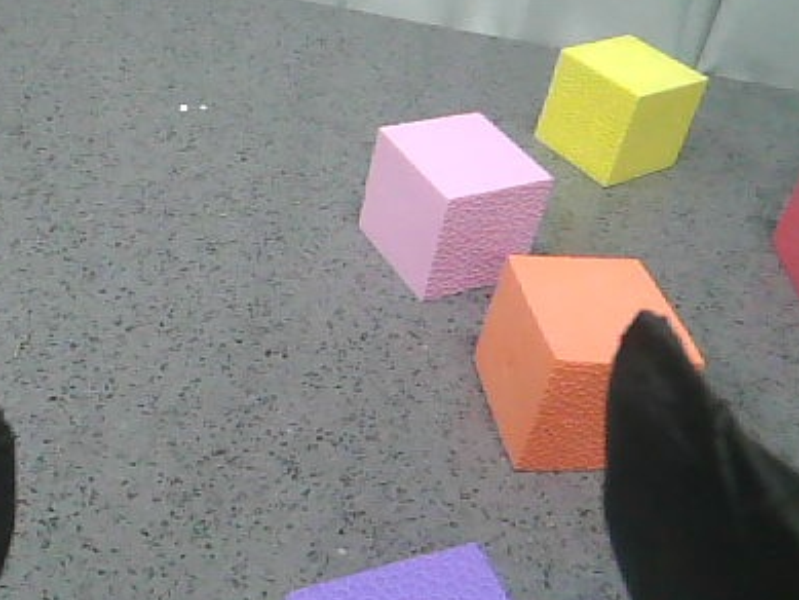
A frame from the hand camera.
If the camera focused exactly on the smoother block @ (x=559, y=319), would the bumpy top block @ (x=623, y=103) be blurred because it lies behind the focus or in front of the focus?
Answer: behind the focus
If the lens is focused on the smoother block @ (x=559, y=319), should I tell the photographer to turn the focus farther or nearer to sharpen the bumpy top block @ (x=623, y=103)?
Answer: farther
